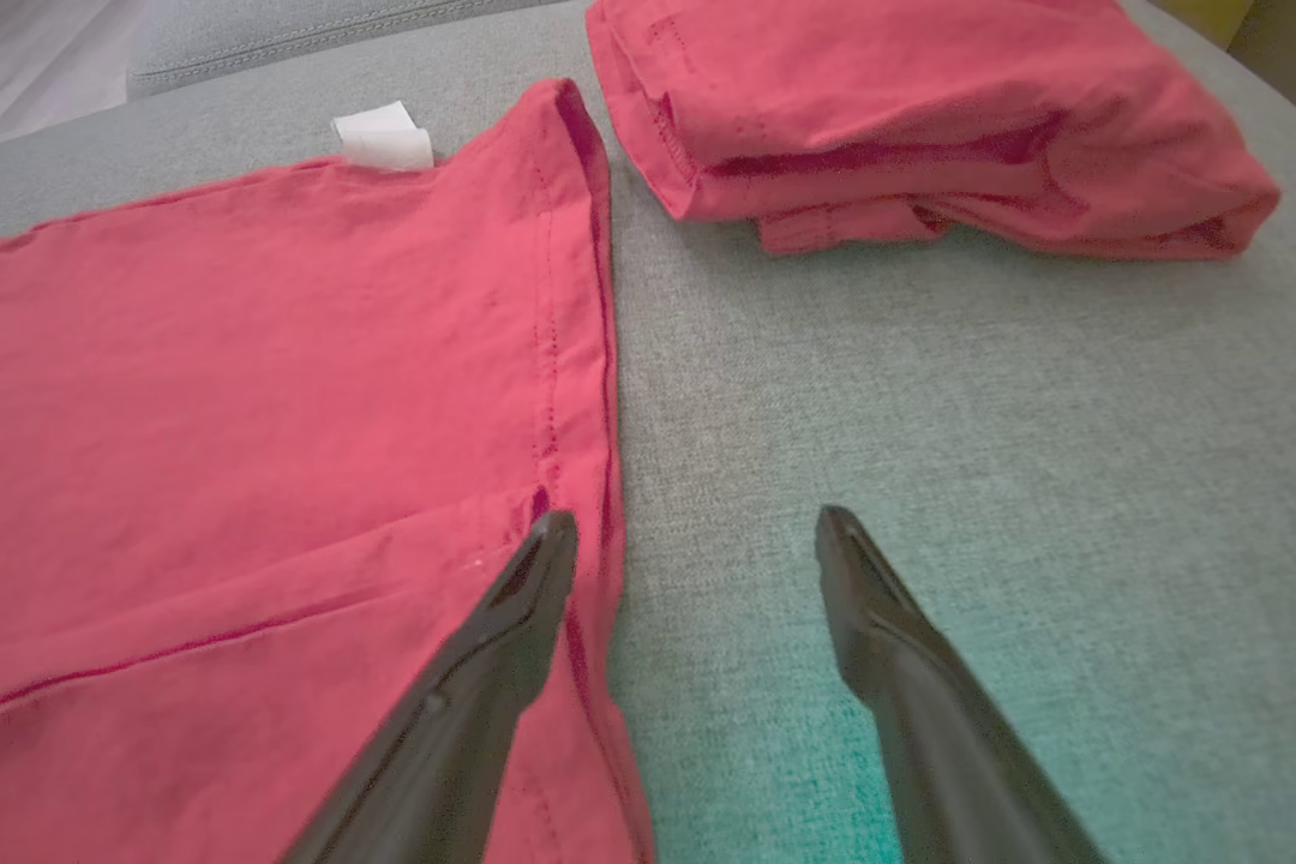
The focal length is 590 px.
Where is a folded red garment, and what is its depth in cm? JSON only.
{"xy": [939, 108], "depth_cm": 12.2}
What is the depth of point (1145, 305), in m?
0.15
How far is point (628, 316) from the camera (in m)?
0.15
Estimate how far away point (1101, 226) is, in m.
0.14
